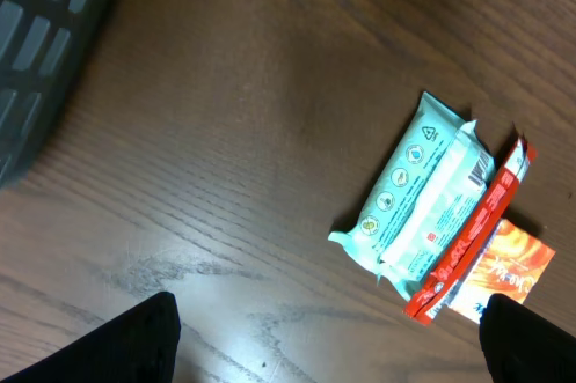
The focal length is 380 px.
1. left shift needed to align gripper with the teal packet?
no
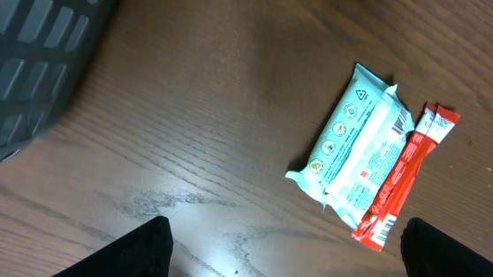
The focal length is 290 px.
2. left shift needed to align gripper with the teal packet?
no
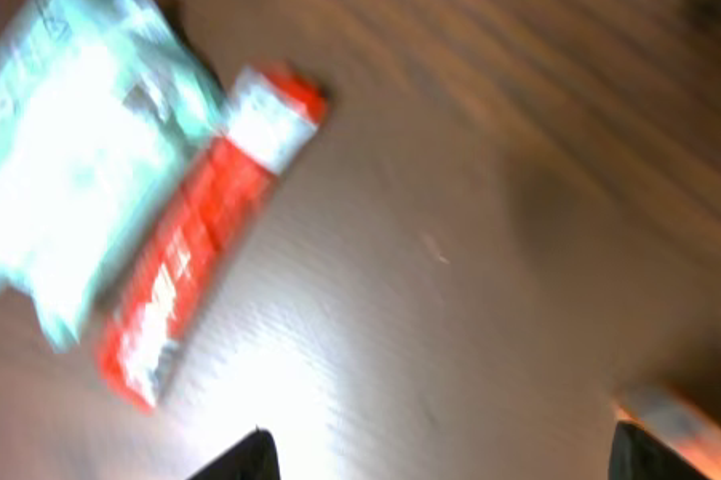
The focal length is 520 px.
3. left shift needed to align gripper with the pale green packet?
yes
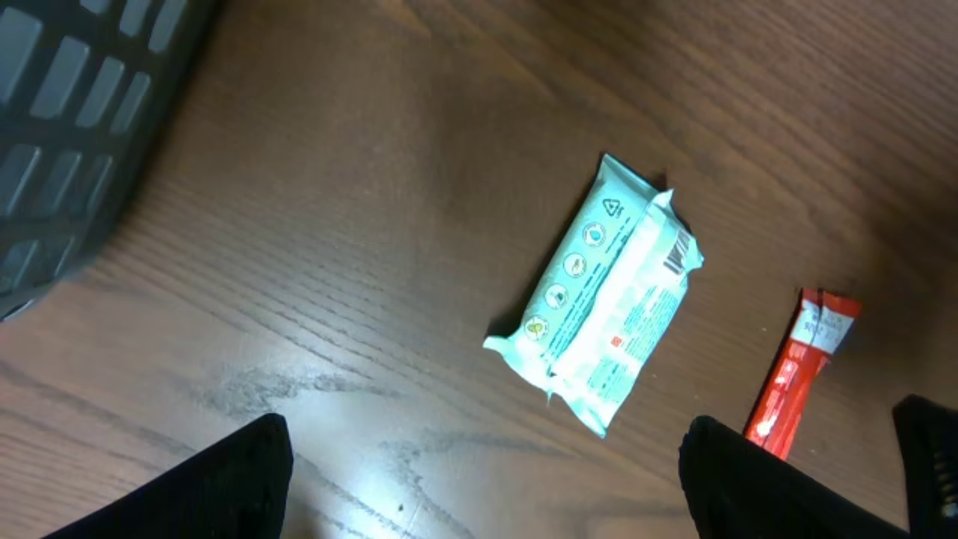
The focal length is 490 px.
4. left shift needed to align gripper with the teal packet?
no
